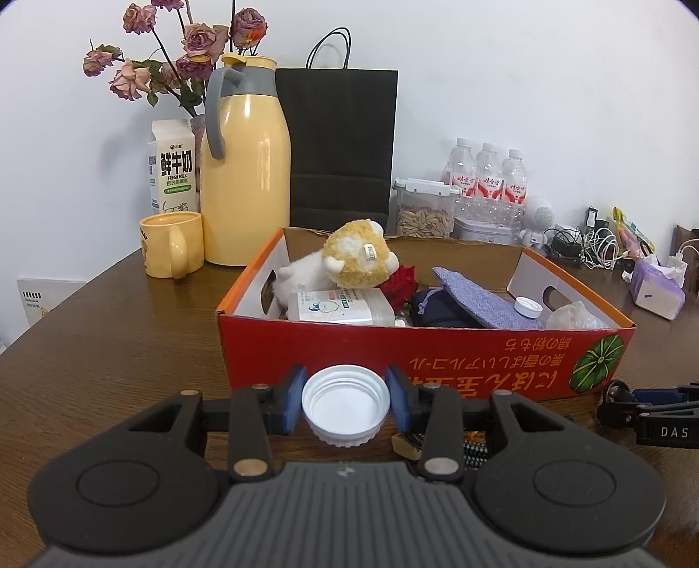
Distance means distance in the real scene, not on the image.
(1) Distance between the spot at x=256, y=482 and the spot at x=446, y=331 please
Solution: 151 millimetres.
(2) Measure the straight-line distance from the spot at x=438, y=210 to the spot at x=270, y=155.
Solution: 303 millimetres.
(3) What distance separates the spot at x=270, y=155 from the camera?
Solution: 418 millimetres.
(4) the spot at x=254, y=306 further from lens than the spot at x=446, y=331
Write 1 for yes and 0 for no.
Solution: 1
